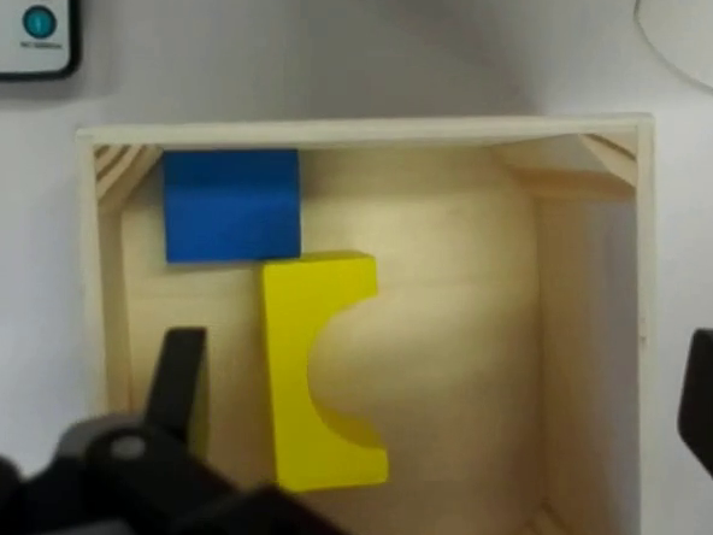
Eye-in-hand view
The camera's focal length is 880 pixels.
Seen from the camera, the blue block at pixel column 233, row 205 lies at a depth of 23.1 centimeters.
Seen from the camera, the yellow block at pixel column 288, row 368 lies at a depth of 23.0 centimeters.
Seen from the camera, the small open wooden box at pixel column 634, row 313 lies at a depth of 21.9 centimeters.
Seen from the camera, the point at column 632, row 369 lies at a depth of 22.2 centimeters.
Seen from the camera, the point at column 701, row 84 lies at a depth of 27.5 centimeters.
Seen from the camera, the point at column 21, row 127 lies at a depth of 23.5 centimeters.
